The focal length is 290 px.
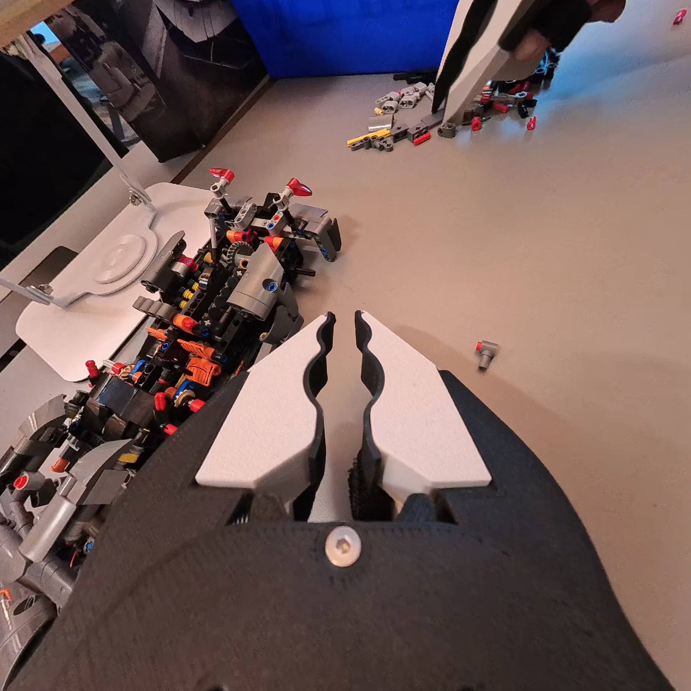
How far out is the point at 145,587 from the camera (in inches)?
1.76

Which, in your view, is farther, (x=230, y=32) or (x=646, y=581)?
(x=230, y=32)

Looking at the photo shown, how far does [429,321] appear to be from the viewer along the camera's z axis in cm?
18.3

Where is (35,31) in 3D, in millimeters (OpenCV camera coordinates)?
(-946, -961, 886)

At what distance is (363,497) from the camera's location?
0.487 feet

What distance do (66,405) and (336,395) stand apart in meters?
0.157

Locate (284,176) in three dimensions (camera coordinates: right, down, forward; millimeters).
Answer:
(-63, -174, 299)

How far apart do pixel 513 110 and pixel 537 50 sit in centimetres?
4.4

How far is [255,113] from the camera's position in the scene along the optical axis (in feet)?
1.248

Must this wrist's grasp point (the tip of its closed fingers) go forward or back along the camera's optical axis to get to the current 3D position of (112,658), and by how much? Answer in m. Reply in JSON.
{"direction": "back", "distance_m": 0.113}

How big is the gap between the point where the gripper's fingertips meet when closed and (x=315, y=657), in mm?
127

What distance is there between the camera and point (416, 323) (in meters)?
0.184

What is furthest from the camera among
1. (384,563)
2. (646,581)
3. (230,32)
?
(230,32)

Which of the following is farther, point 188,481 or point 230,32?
point 230,32

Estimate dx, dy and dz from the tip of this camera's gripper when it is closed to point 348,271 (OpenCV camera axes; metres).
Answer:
(0.002, -0.041, 0.067)

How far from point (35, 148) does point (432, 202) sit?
1.026m

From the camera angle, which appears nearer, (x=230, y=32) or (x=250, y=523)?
(x=250, y=523)

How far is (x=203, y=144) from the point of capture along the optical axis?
0.376 m

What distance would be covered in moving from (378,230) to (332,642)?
0.233 metres

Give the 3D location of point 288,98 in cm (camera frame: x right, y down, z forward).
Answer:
(-7.4, -32.1, 37.7)

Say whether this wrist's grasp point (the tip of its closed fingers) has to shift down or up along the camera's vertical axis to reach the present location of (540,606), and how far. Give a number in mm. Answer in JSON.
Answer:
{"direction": "down", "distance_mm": 54}

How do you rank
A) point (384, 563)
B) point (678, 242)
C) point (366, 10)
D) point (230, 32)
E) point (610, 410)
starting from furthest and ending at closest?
point (230, 32) → point (366, 10) → point (678, 242) → point (610, 410) → point (384, 563)

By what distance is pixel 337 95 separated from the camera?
1.129 feet

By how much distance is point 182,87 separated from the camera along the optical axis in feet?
1.113

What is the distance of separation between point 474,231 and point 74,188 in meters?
1.086

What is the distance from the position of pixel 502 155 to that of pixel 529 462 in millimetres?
254

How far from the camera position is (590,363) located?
0.487 feet
